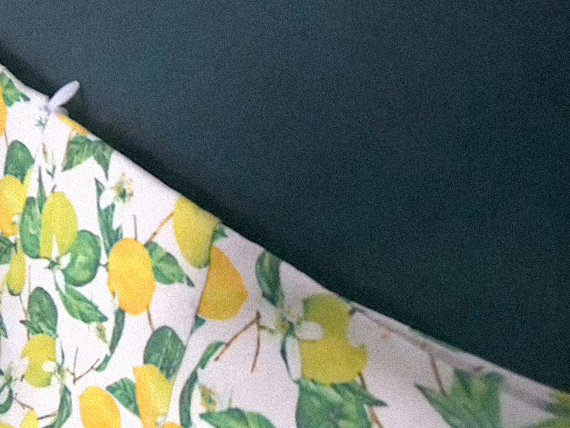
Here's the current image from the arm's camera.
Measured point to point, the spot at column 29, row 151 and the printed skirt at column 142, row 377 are 10 centimetres apart.
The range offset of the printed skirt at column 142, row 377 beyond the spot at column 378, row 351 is 4 centimetres.
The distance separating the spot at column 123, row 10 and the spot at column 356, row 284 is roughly 12 centimetres.
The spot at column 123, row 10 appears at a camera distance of 17 centimetres.
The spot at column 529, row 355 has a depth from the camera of 10 centimetres.
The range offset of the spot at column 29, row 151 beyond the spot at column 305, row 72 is 5 centimetres.
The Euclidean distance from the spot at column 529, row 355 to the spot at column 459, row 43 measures 6 centimetres.
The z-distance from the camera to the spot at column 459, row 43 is 11 centimetres.
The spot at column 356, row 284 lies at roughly 12 centimetres from the camera.
